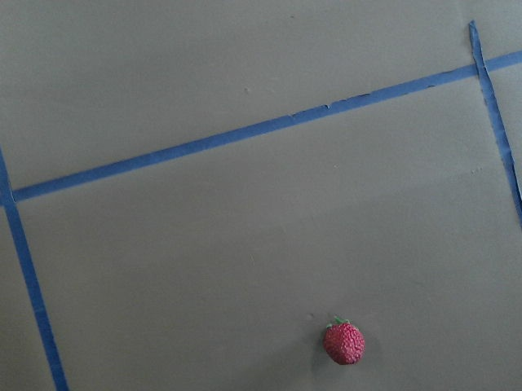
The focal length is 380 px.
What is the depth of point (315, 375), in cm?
31.0
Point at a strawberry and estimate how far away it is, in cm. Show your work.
Position in the image: (343, 342)
Edges: (330, 357), (356, 328)
Size in the image = sqrt((356 - 330)**2 + (357 - 328)**2) = 39 px
True size ~ 3.0 cm
Distance = focal length * true size / size in the image = 380 * 3.0 / 39 = 29.2 cm
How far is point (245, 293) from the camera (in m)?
0.31
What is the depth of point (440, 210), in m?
0.32
